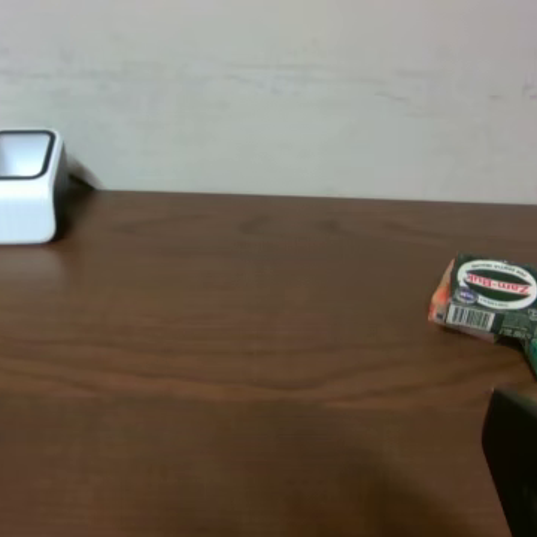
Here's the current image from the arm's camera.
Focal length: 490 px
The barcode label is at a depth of 37.0 cm.
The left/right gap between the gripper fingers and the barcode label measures 18.3 cm to the right.
